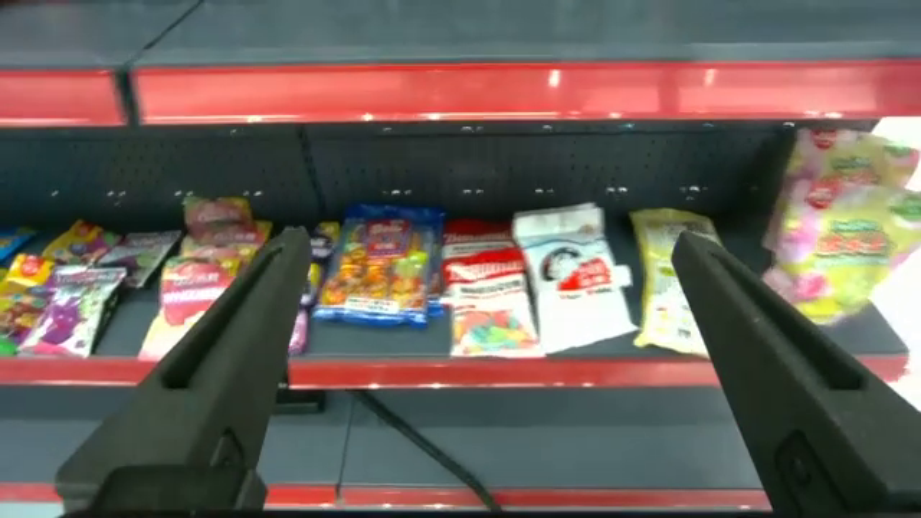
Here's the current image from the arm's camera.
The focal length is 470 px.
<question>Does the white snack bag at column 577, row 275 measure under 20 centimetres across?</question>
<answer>Yes.</answer>
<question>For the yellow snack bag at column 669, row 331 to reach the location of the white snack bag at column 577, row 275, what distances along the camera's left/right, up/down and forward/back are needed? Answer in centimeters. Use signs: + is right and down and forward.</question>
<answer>[-11.6, -7.6, +4.0]</answer>
